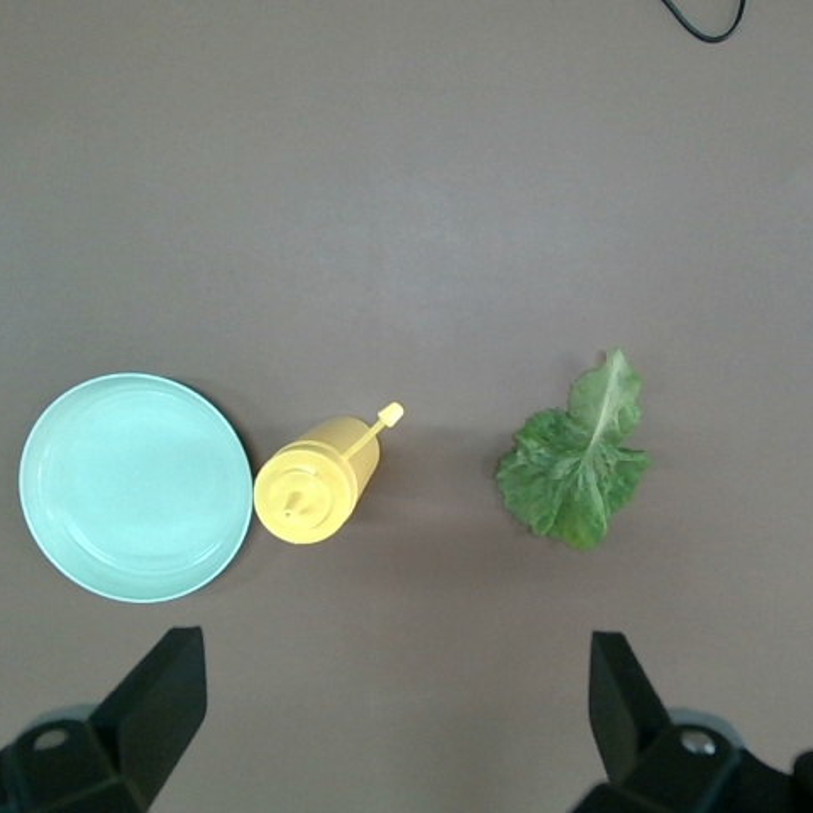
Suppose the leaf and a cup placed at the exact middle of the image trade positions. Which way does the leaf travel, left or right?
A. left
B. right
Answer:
A
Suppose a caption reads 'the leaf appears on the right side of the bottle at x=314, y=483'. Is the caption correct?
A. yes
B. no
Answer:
A
